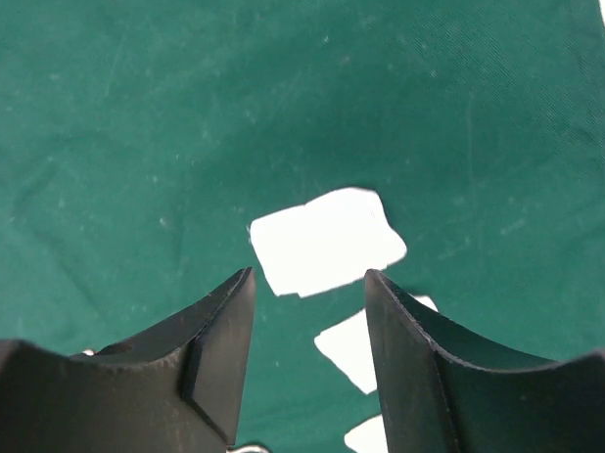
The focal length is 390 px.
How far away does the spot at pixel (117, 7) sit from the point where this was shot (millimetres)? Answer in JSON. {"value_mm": 172}
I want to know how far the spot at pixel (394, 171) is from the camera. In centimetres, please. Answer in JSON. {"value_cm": 18.1}
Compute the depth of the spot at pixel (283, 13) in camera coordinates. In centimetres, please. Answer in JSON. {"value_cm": 16.3}
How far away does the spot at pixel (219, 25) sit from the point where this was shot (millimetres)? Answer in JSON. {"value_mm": 168}
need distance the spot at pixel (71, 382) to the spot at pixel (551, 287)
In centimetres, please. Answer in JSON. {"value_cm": 21.2}
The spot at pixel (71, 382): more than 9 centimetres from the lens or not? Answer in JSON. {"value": false}
